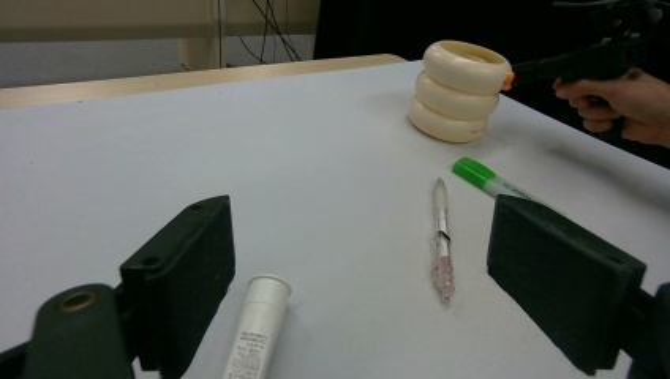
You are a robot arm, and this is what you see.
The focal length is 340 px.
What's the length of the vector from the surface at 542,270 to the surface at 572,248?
Somewhere around 1.0 centimeters.
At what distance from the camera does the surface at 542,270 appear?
It's about 7.9 centimeters away.
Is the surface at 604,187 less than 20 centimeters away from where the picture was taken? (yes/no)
no
